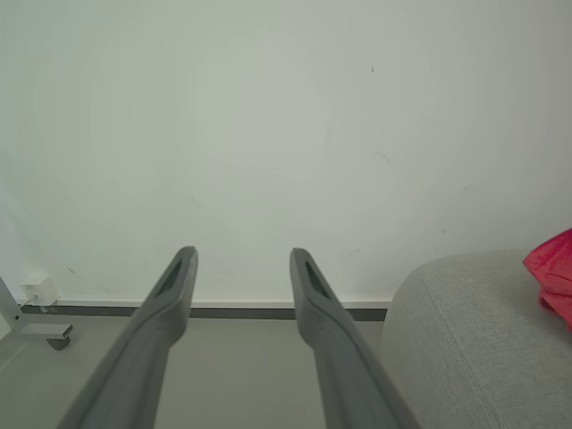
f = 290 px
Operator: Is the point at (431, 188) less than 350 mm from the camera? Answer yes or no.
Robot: No
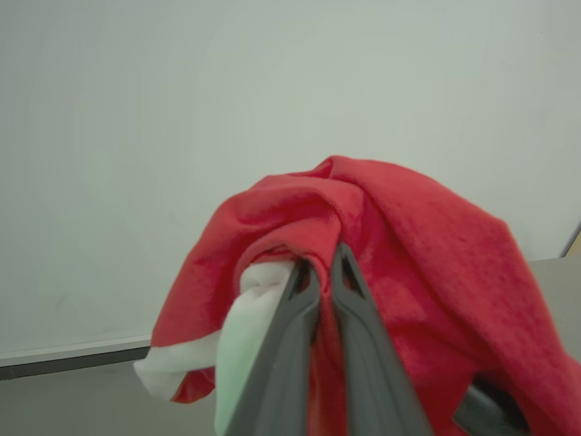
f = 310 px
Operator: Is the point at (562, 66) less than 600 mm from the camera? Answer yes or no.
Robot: No
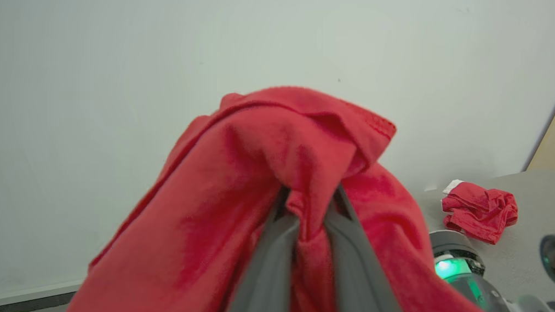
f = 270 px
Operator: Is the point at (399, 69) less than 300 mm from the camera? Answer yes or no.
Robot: No
